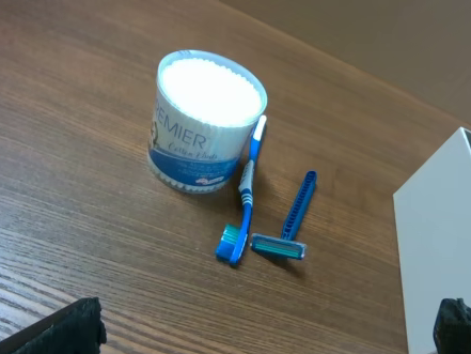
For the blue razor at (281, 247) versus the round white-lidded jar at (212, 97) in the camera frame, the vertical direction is down.
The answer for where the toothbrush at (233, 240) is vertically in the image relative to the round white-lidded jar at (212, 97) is down.
